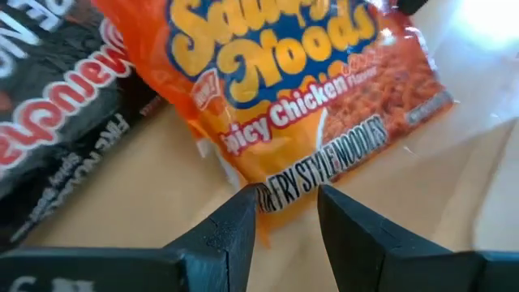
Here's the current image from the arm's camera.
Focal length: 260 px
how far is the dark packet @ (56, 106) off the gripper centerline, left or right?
9.3 cm left
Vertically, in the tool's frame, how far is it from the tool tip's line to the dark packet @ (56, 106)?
3.6 cm up
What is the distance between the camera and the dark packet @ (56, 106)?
Approx. 10.5 cm
